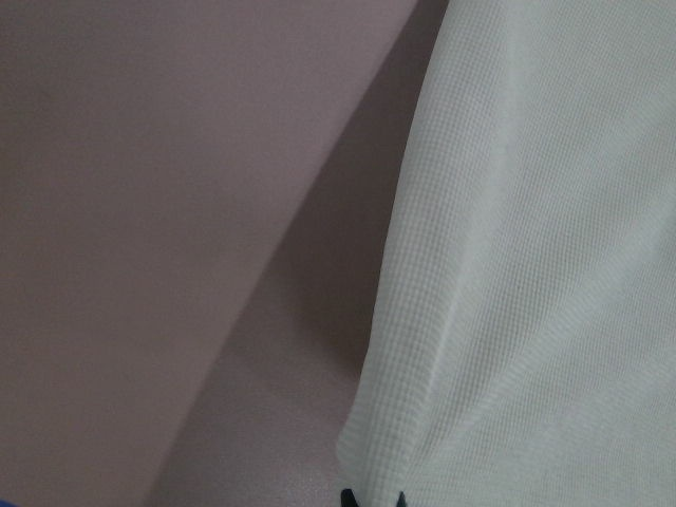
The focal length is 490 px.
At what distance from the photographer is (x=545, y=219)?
0.222 meters

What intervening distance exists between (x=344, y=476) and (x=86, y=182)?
6.18 inches

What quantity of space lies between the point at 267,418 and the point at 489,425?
0.096 metres

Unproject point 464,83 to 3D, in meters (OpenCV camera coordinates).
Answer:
(0.050, -0.069, 0.195)

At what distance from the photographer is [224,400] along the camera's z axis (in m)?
0.216

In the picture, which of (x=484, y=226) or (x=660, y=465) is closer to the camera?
(x=484, y=226)

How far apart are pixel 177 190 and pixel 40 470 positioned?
13.0 cm

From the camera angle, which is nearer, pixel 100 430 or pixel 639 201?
pixel 100 430

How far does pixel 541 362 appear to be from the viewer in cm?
21.6

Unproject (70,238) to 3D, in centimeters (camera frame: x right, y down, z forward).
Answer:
(-11.2, -0.8, 20.5)

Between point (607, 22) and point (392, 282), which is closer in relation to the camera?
point (392, 282)

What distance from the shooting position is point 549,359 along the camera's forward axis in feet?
0.716

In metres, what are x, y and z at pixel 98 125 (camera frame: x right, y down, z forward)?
(-0.102, -0.056, 0.208)

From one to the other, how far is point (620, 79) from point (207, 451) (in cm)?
26.8

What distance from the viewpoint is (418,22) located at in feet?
0.772

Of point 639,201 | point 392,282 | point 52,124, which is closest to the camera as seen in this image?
point 392,282

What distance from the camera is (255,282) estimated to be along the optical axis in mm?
220

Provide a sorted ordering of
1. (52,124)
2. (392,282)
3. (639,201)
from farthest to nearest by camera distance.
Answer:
(639,201) → (52,124) → (392,282)

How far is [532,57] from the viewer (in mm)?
230

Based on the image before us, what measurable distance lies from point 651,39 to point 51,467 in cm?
35.1

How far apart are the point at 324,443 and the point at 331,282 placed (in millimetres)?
74

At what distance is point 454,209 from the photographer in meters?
0.182

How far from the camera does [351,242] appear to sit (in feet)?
0.747
